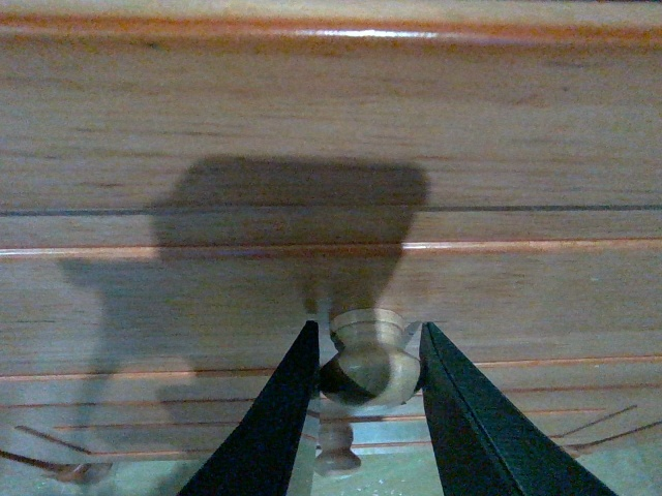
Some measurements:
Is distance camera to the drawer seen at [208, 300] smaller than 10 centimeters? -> Yes.
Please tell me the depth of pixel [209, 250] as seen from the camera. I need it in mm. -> I'd say 73 millimeters.
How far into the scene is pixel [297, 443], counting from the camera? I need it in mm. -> I'd say 66 millimeters.
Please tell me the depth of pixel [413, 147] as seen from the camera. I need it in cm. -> The depth is 5.8 centimeters.
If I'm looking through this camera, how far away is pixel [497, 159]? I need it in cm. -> I'd estimate 6.0 centimeters.
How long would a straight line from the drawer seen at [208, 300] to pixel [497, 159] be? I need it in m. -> Approximately 0.061 meters.
